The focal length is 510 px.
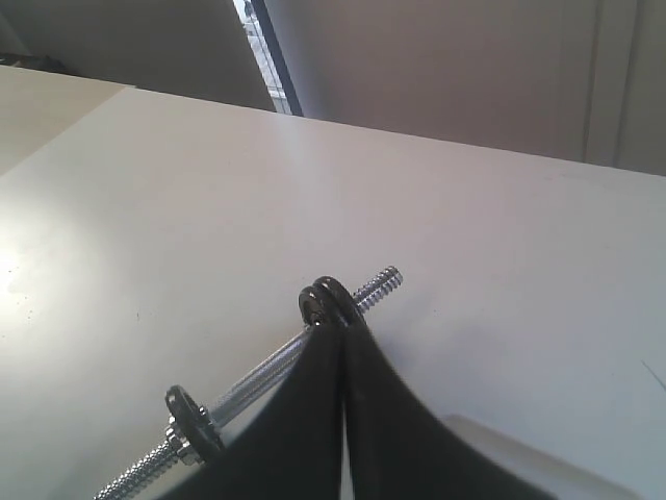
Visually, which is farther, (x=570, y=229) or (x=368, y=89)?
(x=368, y=89)

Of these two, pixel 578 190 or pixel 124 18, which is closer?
pixel 578 190

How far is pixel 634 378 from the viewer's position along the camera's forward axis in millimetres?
463

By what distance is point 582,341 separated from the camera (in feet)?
1.642

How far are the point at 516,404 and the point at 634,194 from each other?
12.09 inches

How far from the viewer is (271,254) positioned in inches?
27.88

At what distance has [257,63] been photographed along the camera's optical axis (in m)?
1.838

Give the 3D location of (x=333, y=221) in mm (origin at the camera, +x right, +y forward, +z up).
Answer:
(2, 721, 12)

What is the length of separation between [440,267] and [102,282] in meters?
0.494

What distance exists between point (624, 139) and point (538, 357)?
3.146ft

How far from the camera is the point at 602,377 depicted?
47.1 cm

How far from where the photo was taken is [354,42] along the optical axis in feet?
5.038

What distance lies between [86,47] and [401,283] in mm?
2434

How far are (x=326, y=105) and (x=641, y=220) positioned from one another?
1362 millimetres

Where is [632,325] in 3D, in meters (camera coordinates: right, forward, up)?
(0.289, 0.499, -0.092)

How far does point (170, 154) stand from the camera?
3.216 feet

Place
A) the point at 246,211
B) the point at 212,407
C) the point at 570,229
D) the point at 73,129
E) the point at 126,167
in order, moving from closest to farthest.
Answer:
the point at 212,407 → the point at 570,229 → the point at 246,211 → the point at 126,167 → the point at 73,129

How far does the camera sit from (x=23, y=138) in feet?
4.019

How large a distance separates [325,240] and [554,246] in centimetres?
28.5

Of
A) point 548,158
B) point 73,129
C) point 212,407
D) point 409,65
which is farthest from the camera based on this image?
point 409,65

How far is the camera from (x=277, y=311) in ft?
2.071

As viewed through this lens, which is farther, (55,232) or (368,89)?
(368,89)

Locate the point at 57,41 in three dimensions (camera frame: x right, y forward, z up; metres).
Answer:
(-1.384, 2.611, 0.952)
